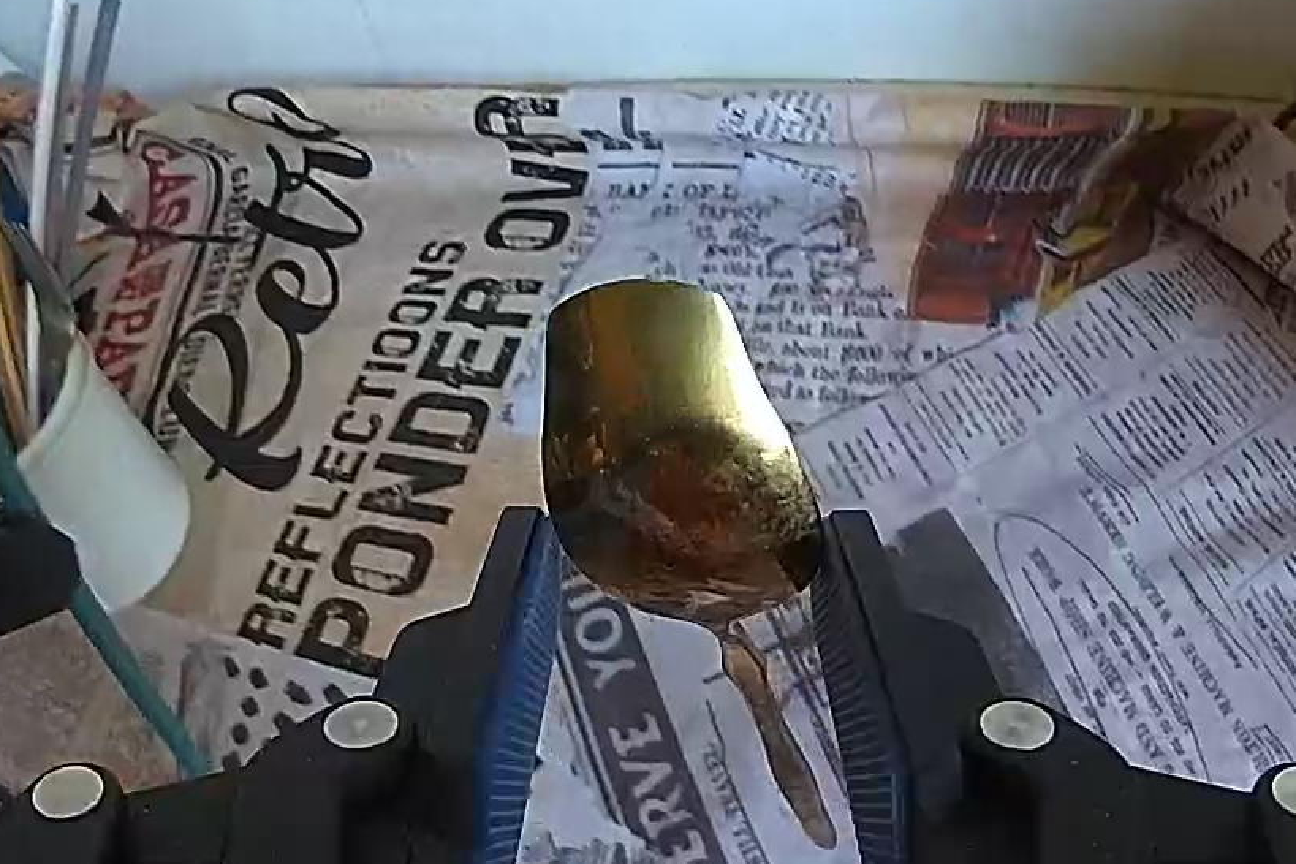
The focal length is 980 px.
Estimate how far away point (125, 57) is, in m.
0.500
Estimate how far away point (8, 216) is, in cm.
45.7
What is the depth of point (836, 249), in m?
0.413
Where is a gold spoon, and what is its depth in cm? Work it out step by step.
Position in the image: (663, 459)
Edges: (633, 604), (819, 515)
Size in the image = sqrt((819 - 633)^2 + (604 - 515)^2) = 206 px
Physical size ≈ 2.4 cm
Depth = focal length * physical size / size in the image = 980 * 2.4 / 206 = 11.4 cm
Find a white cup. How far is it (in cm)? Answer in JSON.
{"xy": [102, 483], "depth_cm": 31.4}
